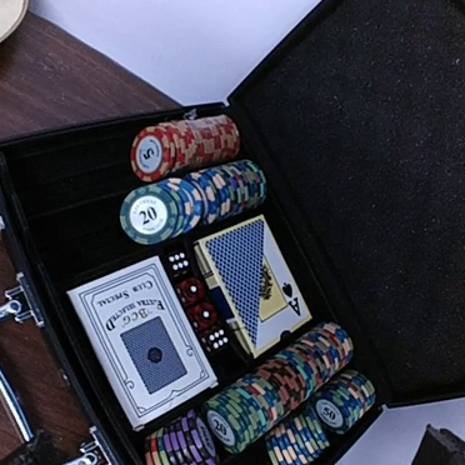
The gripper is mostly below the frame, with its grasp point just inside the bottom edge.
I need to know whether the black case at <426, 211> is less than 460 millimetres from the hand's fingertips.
yes
